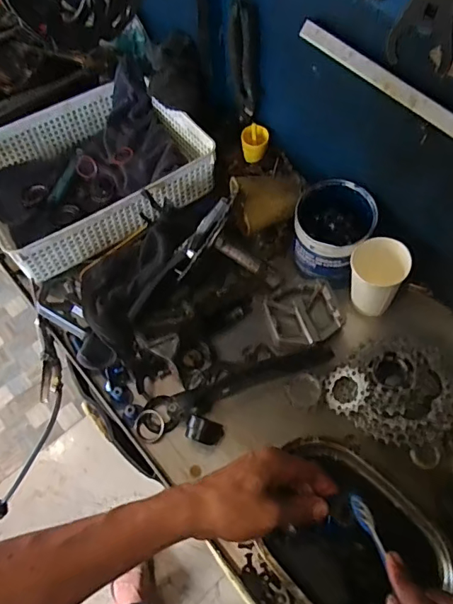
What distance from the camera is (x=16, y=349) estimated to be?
1545 mm

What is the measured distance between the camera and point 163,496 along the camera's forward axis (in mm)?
403

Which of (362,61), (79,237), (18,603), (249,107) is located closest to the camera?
(18,603)

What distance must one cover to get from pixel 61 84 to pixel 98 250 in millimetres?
314

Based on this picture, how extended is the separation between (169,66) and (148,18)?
0.300 feet

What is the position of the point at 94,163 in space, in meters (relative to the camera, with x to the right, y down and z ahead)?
(-0.207, -0.217, 0.749)

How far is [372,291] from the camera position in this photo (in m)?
0.598

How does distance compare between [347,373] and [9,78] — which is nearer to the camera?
[347,373]

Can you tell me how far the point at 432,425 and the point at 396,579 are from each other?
21.3 cm

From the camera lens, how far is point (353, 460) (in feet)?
1.778

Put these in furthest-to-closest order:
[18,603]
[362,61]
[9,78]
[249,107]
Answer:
[9,78], [249,107], [362,61], [18,603]

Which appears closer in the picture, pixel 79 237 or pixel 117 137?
pixel 79 237

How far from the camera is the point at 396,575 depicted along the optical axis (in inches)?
14.77

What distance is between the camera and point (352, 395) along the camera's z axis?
1.920 ft

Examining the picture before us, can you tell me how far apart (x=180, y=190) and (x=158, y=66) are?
21.1cm

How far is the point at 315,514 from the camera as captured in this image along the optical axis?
427mm

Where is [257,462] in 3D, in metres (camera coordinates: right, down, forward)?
(0.028, 0.142, 0.421)

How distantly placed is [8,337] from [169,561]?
2.934 ft

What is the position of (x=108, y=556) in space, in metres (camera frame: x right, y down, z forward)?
(-0.091, 0.197, 0.371)

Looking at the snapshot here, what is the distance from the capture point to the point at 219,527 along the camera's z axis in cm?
39.2

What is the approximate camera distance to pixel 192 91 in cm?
72.9

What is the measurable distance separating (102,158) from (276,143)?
0.270 metres

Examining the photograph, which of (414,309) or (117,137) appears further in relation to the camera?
(117,137)
